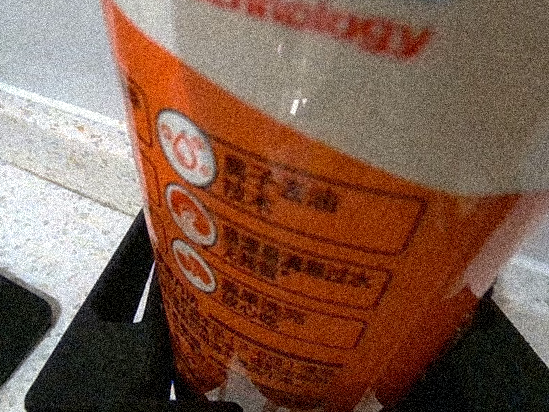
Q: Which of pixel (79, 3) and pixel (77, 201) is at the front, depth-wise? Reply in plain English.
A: Of pixel (79, 3) and pixel (77, 201), the one in front from the camera's view is pixel (79, 3).
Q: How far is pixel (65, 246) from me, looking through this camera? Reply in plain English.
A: The image puts pixel (65, 246) at a depth of 0.204 m.
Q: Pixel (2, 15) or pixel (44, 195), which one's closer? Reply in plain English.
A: Pixel (44, 195) and pixel (2, 15) differ in depth, and the closer of them is pixel (2, 15).
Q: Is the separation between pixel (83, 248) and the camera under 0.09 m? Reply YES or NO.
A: NO
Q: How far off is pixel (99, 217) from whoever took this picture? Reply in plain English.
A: Pixel (99, 217) is at a depth of 0.215 m.
